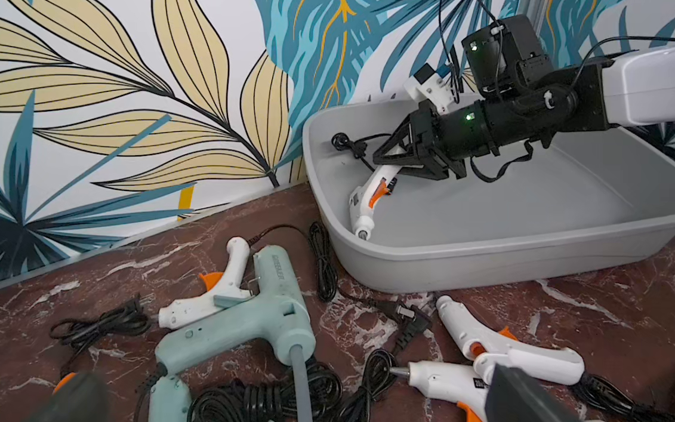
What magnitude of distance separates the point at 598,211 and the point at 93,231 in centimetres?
71.8

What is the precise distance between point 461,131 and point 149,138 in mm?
401

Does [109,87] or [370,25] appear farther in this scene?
[370,25]

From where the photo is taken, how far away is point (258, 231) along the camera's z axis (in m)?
0.567

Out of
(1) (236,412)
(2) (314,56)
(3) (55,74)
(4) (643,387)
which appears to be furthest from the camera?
(2) (314,56)

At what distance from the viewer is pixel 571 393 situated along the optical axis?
1.415 feet

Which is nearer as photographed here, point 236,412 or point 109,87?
point 236,412

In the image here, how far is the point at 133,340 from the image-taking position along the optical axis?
0.435 m

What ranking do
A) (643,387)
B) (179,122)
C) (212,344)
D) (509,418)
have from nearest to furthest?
(509,418), (212,344), (643,387), (179,122)

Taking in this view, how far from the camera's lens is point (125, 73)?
0.454 metres

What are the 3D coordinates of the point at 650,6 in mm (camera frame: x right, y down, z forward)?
(474, -295, 631)

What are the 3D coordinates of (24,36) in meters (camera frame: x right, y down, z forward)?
(-0.336, -0.174, 0.379)

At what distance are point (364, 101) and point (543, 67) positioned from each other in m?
0.305

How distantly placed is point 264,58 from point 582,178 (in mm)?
527

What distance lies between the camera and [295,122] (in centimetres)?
63.3

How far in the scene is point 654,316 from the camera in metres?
0.502

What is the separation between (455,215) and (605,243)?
0.175 metres

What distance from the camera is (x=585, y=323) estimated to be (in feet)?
1.603

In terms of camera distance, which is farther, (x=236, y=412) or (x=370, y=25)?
(x=370, y=25)

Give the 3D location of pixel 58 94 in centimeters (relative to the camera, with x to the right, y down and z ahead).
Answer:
(-32.6, -12.7, 42.5)

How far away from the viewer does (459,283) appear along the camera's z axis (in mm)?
489

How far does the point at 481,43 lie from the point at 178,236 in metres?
0.449

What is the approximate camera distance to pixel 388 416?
402mm
